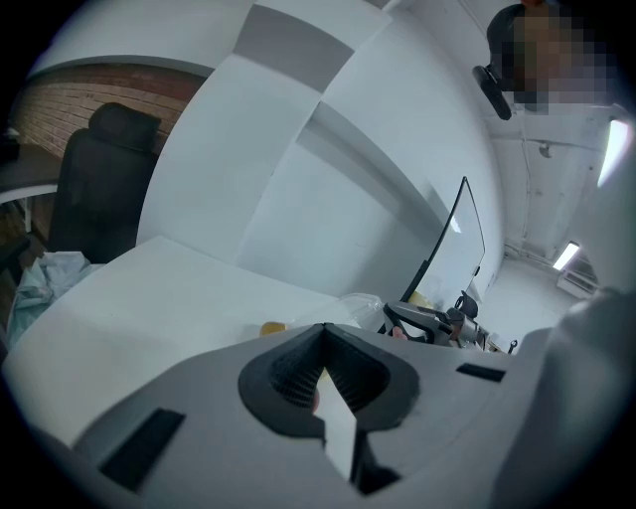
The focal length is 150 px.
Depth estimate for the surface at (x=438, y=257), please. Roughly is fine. Roughly 28 inches.
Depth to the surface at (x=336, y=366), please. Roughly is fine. 4 inches, roughly.
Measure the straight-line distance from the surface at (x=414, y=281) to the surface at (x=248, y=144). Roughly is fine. The distance is about 37 inches.
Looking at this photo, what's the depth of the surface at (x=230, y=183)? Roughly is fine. The depth is 16 inches.
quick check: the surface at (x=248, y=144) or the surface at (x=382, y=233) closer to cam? The surface at (x=248, y=144) is closer to the camera.
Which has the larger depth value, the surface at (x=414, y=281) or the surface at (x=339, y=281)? the surface at (x=339, y=281)
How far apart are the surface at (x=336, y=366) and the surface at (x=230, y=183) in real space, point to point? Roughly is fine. approx 21 inches
